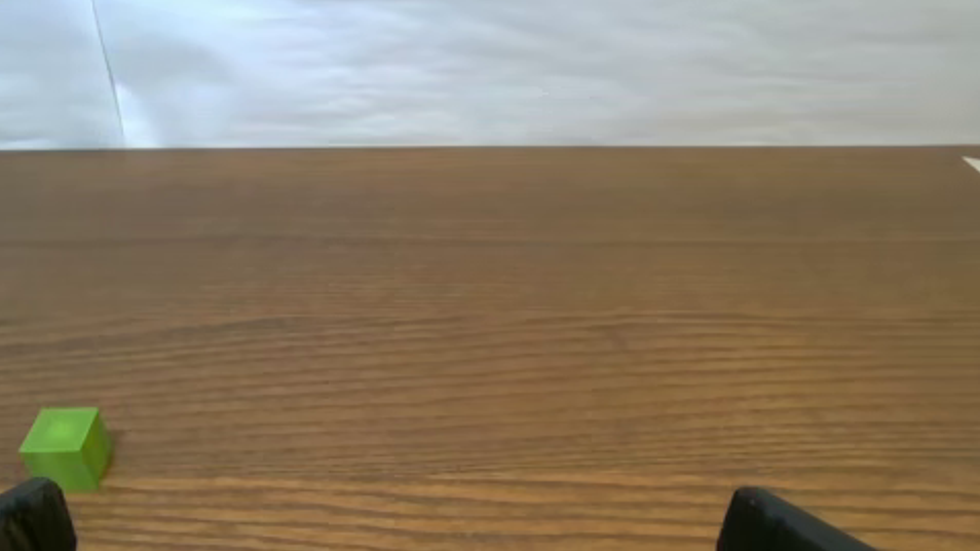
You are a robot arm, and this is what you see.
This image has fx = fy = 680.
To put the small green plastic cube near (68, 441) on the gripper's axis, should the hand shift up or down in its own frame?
down
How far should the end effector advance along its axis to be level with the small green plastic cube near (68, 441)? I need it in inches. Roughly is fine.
6 inches
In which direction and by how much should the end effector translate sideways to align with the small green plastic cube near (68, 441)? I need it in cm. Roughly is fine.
14 centimeters left
